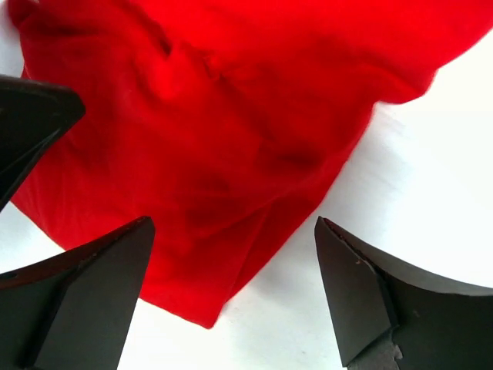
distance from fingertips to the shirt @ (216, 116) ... 6.5 cm
